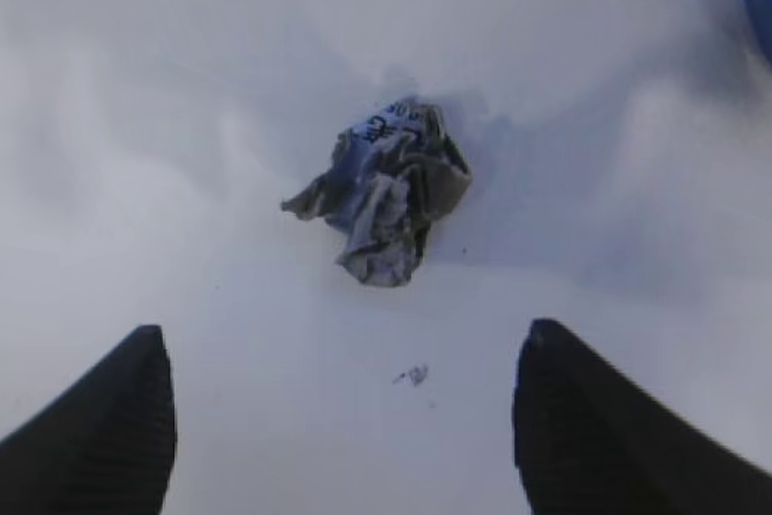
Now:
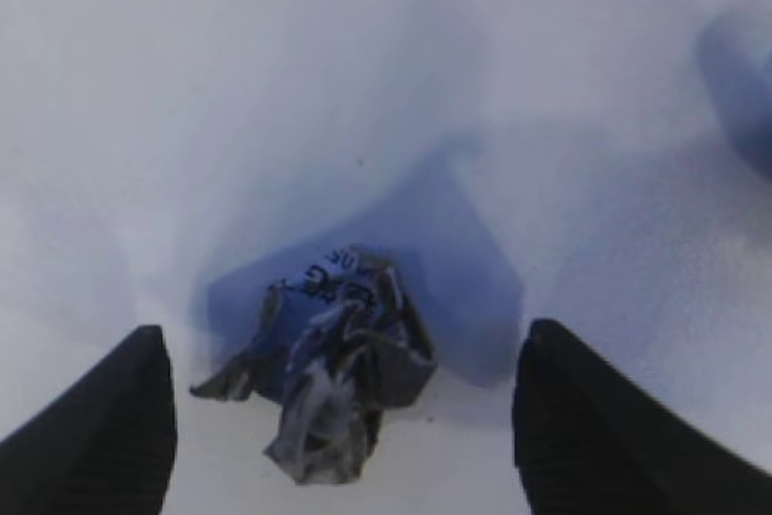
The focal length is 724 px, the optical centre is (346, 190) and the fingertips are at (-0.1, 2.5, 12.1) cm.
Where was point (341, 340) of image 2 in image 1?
[397, 161]
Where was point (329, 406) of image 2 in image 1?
[390, 193]
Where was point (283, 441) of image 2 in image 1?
[350, 247]
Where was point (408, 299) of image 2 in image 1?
[449, 138]
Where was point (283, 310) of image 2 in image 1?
[350, 150]
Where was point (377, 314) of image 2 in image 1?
[425, 145]
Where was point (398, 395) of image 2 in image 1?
[442, 205]
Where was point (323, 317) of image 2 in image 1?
[383, 142]
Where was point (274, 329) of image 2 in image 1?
[343, 165]
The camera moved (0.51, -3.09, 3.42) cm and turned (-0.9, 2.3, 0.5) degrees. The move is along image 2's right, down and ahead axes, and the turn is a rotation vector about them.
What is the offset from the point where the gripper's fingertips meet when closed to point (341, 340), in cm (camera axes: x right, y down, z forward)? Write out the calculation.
Same point in image 1: (397, 161)
Lens distortion: small
Corrected for the turn = (397, 161) rotated by (0.9, -2.3, -0.5) degrees = (368, 149)
Shift in y = 149 − 340 = -191 px
Pixels from centre = 149 − 190 = -41 px
Depth = (focal length × move down − pixels from centre × move ahead) / shift = (724 × (-3.09) − (-41) × 3.42) / (-191) = (-2237.16 − (-140.22)) / (-191) = -2096.94 / (-191) = 11.0 cm
Right of the camera = (x − centre x) × depth / focal length = (341 − 346) × 11.0 / 724 = -0.1 cm
Down from the camera = (y − centre y) × depth / focal length = (340 − 190) × 11.0 / 724 = 2.3 cm
From the fingertips = (right, down, depth) − fingertips = (-0.1, 2.3, 11.0) − (-0.1, 2.5, 12.1) = (0.0, -0.2, -1.1) cm
Would closing now pinch that exact spot? yes
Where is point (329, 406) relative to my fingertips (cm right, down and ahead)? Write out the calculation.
Same point in image 1: (390, 193)
Lens distortion: small
Corrected for the turn = (390, 193) rotated by (0.9, -2.3, -0.5) degrees = (361, 181)
Shift in y = 181 − 406 = -225 px
Pixels from centre = 181 − 190 = -9 px
Depth = (focal length × move down − pixels from centre × move ahead) / shift = (724 × (-3.09) − (-9) × 3.42) / (-225) = (-2237.16 − (-30.78)) / (-225) = -2206.38 / (-225) = 9.8 cm
Right of the camera = (x − centre x) × depth / focal length = (329 − 346) × 9.8 / 724 = -0.2 cm
Down from the camera = (y − centre y) × depth / focal length = (406 − 190) × 9.8 / 724 = 2.9 cm
From the fingertips = (right, down, depth) − fingertips = (-0.2, 2.9, 9.8) − (-0.1, 2.5, 12.1) = (-0.1, 0.4, -2.3) cm
Would closing now pinch that exact spot? yes
